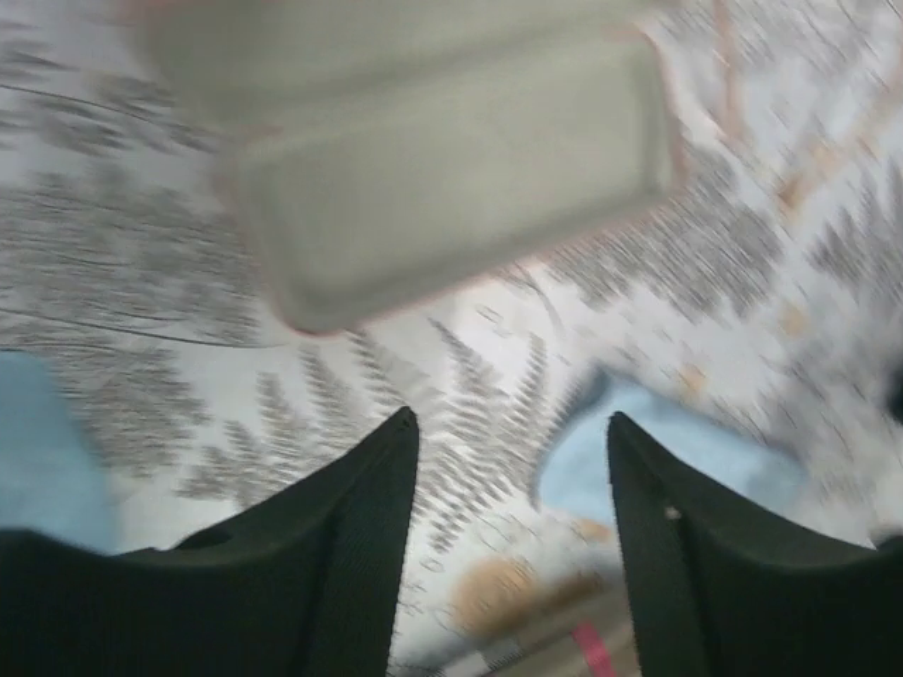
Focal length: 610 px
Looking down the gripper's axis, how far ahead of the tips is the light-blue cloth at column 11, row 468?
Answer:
Moving straight along its axis, the tool tip reaches the level of the light-blue cloth at column 11, row 468 after 0.4 inches.
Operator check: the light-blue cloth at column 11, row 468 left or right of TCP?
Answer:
To reach the light-blue cloth at column 11, row 468, the hand has to go left.
